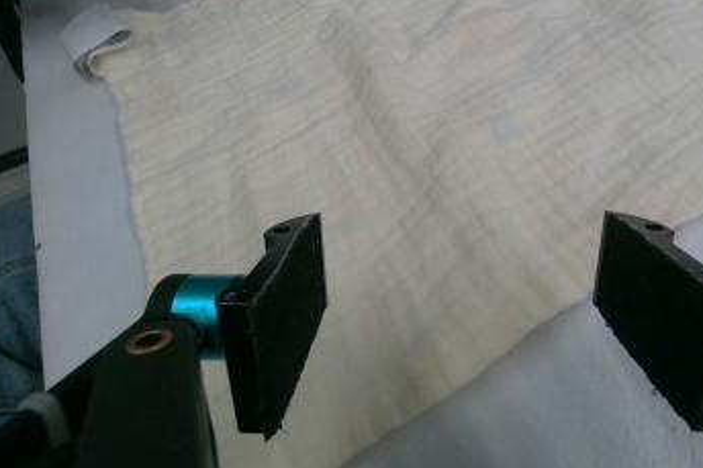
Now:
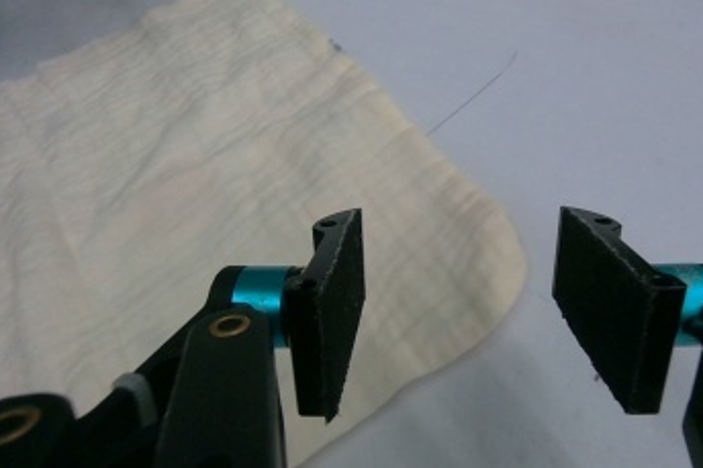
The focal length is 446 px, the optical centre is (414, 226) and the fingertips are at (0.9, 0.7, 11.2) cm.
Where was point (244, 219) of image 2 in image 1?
[571, 46]
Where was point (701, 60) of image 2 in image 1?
out of view
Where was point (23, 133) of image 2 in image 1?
out of view
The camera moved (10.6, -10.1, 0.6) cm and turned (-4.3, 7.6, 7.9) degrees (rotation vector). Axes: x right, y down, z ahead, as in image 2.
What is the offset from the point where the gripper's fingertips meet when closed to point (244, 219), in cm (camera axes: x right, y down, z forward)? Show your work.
Match in image 1: (571, 46)
Lens distortion: small
Corrected for the turn = (571, 46) rotated by (4.3, -7.6, -7.9) degrees = (483, -3)
Shift in x = 483 - 244 = 239 px
Pixels from centre = 483 - 414 = 69 px
Depth = (focal length * move right - pixels from centre * move ahead) / shift = (446 * 10.6 - 69 * 0.6) / 239 = (4727.6 - 41.4) / 239 = 4686.2 / 239 = 19.6 cm
Right of the camera = (x - centre x) * depth / focal length = (244 - 414) * 19.6 / 446 = -7.5 cm
Down from the camera = (y - centre y) * depth / focal length = (219 - 226) * 19.6 / 446 = -0.3 cm
Offset = (right, down, depth) - fingertips = (-7.5, -0.3, 19.6) - (0.9, 0.7, 11.2) = (-8.4, -1.0, 8.4) cm
If I closed now, would that point be between the fingertips? no
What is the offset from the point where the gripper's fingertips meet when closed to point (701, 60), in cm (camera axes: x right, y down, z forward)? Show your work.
Match in image 1: out of view, so can't triangulate
Estimated depth ≈ 21.4 cm
Right of the camera ≈ 14.0 cm
Down from the camera ≈ -8.1 cm
Offset = (right, down, depth) - fingertips = (14.0, -8.1, 21.4) - (0.9, 0.7, 11.2) = (13.1, -8.8, 10.2) cm
If I closed now, would that point be between the fingertips? no
